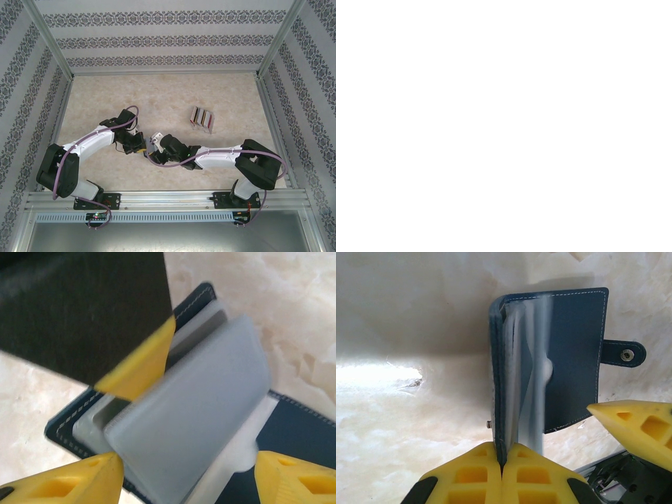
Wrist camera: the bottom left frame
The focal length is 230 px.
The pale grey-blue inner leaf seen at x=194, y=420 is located 21 mm from the end effector's fingertips.
